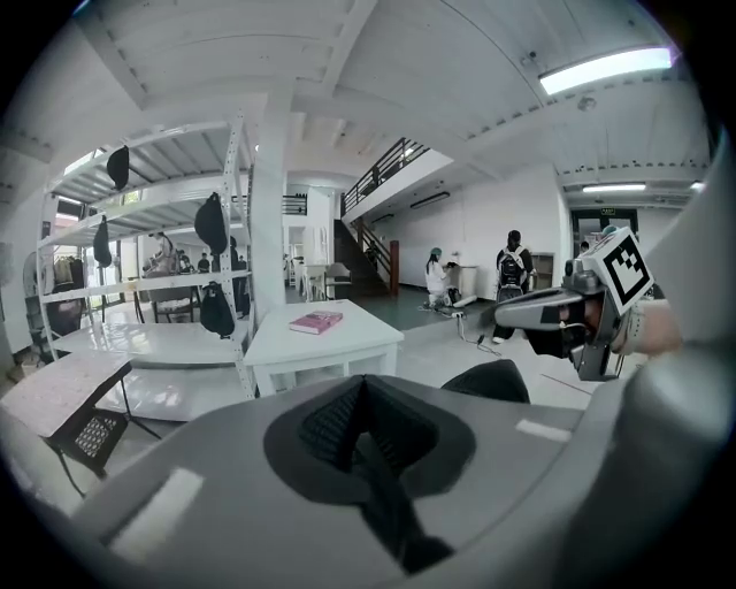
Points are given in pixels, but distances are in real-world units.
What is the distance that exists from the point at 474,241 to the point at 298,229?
19.473 ft

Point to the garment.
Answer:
(385, 495)

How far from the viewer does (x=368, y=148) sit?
5824 millimetres

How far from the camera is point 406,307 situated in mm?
2980

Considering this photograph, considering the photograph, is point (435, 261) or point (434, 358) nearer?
point (434, 358)

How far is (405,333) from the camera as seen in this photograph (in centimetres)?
199.7

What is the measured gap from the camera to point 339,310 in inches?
42.81

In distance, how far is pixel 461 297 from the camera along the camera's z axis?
335.7cm

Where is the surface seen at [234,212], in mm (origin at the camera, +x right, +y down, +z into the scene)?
(-851, -520, 925)

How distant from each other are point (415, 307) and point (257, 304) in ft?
8.215

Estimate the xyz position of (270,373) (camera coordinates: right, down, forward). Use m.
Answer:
(-0.319, 0.282, 0.522)

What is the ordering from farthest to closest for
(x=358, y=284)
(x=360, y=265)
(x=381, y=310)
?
(x=360, y=265) > (x=358, y=284) > (x=381, y=310)

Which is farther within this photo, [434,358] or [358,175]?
[358,175]

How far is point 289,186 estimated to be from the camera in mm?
6224

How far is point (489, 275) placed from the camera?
122.55 inches

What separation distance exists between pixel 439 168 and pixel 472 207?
1.431 m

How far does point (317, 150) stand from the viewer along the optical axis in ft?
17.991

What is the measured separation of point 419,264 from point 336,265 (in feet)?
8.753
